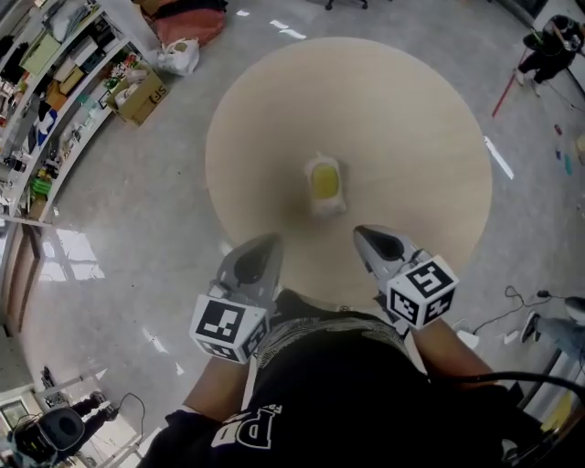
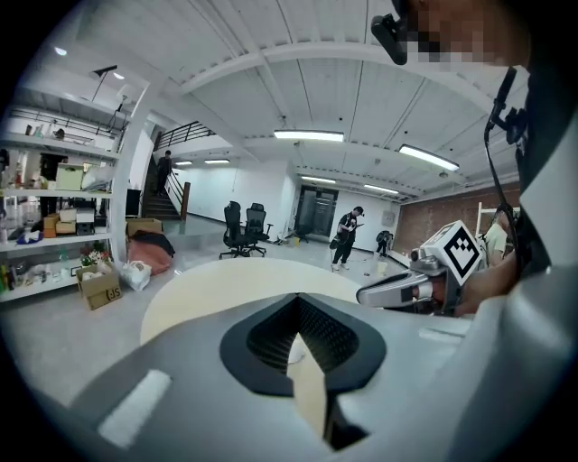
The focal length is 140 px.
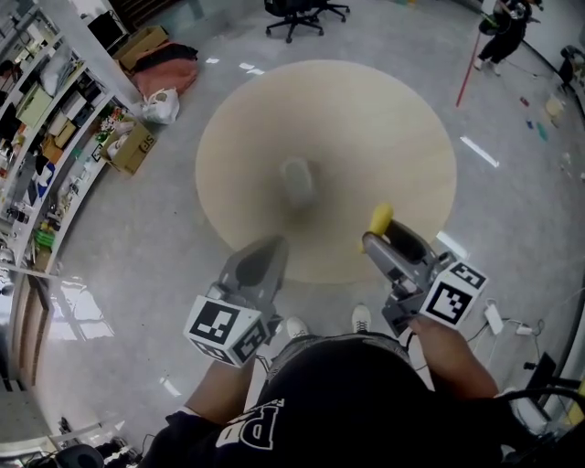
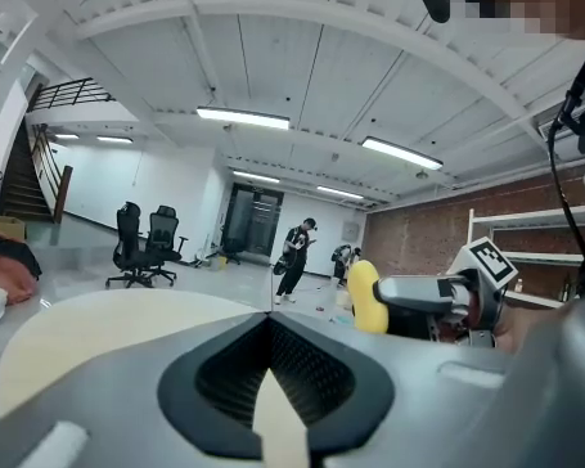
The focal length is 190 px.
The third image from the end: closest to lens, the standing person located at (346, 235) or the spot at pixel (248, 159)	The standing person located at (346, 235)
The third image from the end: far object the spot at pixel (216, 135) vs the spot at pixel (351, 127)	The spot at pixel (216, 135)
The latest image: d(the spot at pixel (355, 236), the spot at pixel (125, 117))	21.2ft
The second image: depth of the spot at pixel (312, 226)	16.9ft
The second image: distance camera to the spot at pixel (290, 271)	2.8ft
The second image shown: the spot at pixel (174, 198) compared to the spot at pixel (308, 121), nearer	The spot at pixel (308, 121)
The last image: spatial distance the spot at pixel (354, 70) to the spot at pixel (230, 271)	14.8ft
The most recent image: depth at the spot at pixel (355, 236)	18.9ft
